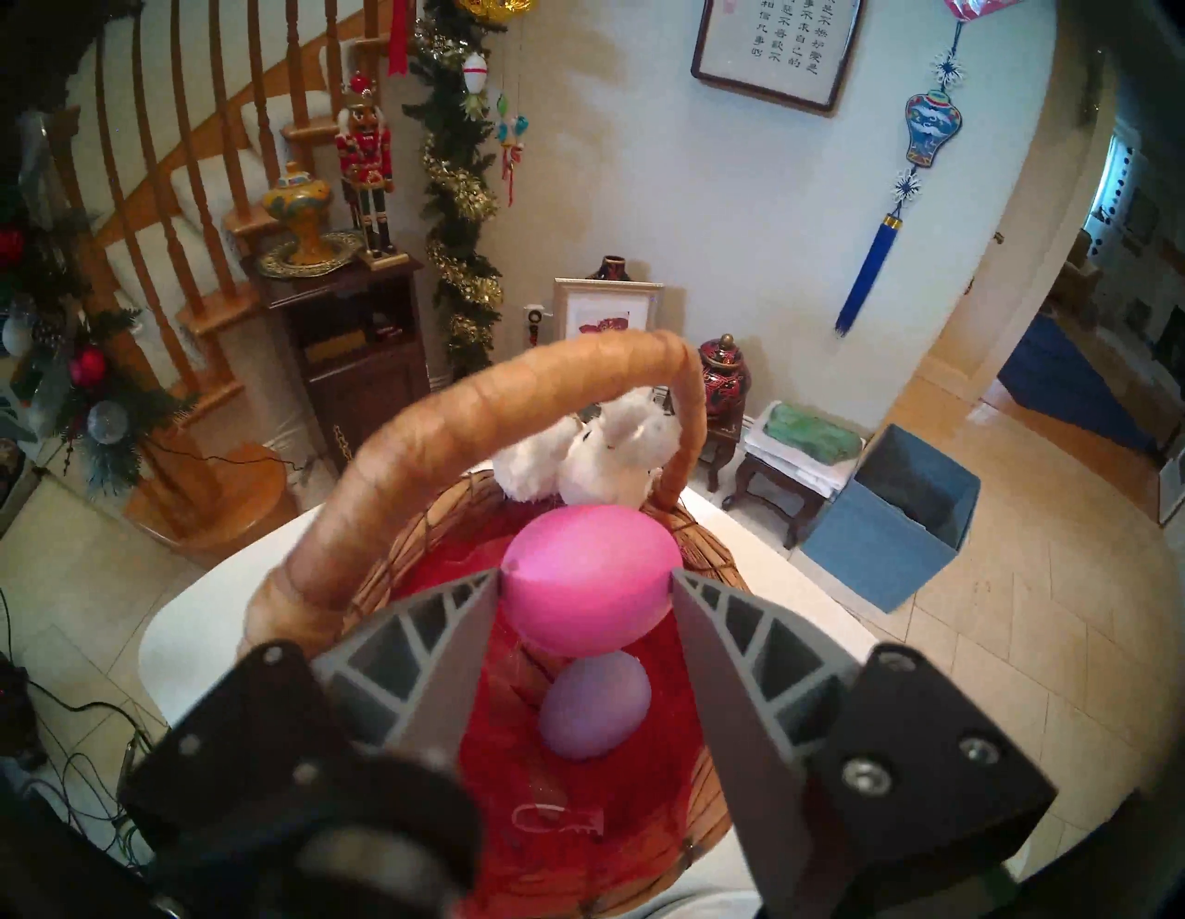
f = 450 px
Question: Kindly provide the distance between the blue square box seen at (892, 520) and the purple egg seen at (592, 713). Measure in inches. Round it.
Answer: 47 inches

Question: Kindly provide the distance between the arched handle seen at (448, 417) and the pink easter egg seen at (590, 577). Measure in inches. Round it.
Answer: 2 inches

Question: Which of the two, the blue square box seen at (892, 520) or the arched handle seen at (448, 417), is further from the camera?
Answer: the blue square box

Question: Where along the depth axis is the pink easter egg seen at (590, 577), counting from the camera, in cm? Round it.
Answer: 11 centimetres

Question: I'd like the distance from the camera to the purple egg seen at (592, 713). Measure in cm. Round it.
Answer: 18 centimetres

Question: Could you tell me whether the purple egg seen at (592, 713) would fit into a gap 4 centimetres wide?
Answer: no

